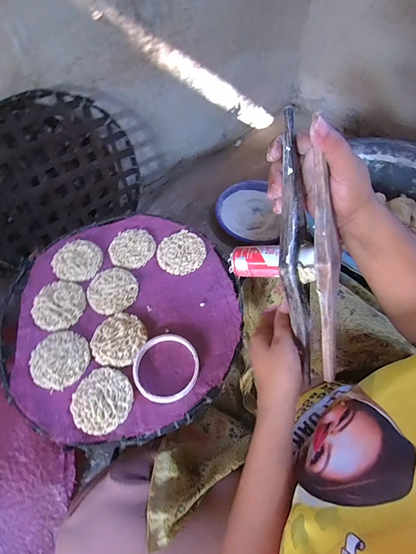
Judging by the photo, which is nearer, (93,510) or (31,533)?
(93,510)

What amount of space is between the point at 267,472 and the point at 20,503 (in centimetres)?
45.7

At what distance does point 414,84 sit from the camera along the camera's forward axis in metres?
0.793

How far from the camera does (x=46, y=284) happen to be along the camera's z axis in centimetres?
48.4

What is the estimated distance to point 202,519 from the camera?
1.299ft

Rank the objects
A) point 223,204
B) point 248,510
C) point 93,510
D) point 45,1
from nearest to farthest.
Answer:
point 248,510 < point 93,510 < point 45,1 < point 223,204

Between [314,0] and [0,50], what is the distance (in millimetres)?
815

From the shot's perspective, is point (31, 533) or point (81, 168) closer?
point (31, 533)

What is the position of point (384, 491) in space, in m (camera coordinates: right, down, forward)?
(0.125, 0.151, 0.219)

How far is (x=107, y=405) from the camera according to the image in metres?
0.389

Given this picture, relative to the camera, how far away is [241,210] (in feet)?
2.728

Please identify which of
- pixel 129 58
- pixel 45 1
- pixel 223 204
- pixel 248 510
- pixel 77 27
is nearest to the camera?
pixel 248 510

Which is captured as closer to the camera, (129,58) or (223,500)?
(223,500)

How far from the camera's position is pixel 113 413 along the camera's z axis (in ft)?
1.258

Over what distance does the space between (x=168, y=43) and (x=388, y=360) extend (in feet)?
2.351

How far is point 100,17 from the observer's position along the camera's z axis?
528 millimetres

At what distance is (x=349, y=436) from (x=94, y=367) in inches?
12.54

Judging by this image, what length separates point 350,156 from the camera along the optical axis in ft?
0.870

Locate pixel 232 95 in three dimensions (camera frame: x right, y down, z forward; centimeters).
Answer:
(6.8, -50.7, 86.1)

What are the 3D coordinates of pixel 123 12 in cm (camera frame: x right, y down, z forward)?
(-15.0, -47.1, 55.1)

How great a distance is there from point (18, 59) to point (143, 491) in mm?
662

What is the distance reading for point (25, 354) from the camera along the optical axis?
433mm

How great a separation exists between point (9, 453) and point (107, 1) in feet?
2.573
